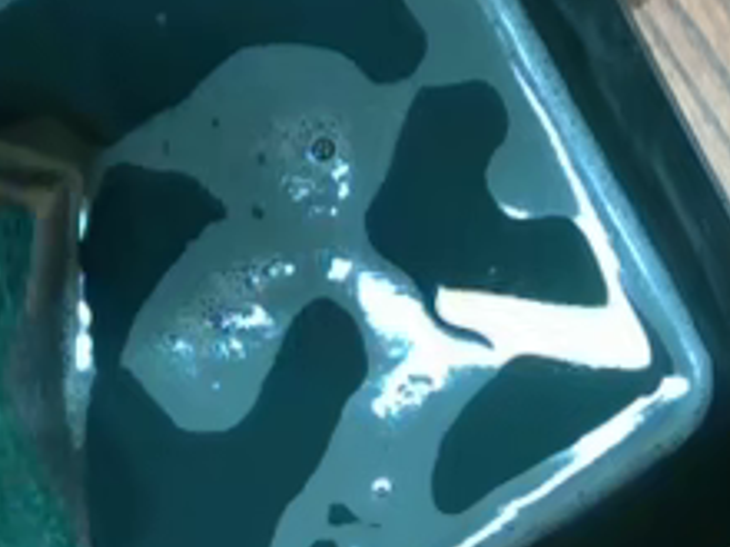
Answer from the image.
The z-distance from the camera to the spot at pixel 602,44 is 21.2 centimetres.
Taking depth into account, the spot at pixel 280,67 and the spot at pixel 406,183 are 3.6 centimetres apart.
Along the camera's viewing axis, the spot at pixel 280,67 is 22.4 centimetres out.
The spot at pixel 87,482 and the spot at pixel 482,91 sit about 12.0 centimetres from each other.
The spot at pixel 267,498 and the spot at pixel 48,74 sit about 10.2 centimetres from each other.
